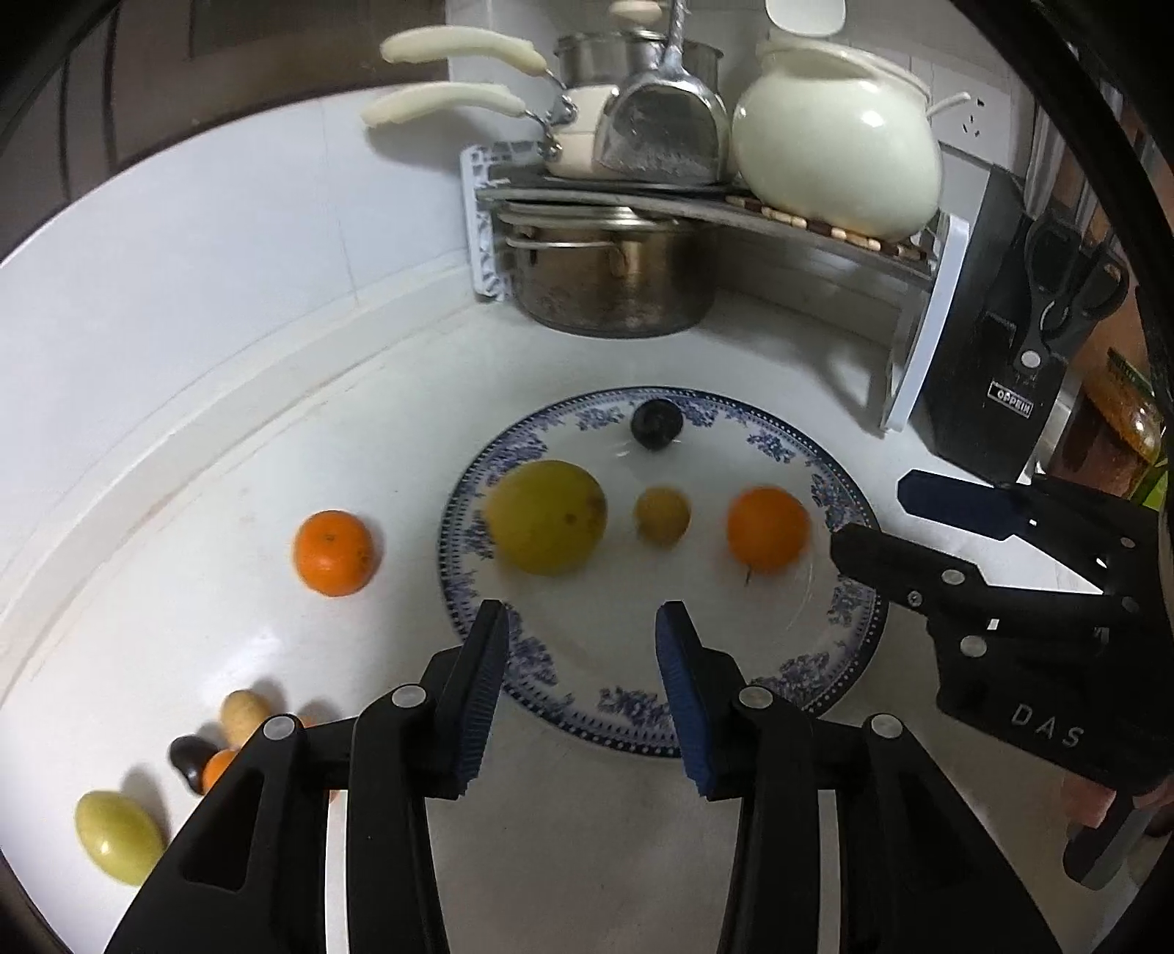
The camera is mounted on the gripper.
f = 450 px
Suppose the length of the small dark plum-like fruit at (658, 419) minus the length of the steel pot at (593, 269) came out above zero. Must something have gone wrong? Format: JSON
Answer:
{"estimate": "yes"}
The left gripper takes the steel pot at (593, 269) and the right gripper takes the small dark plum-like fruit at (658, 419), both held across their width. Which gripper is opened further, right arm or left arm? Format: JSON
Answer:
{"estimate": "left arm"}
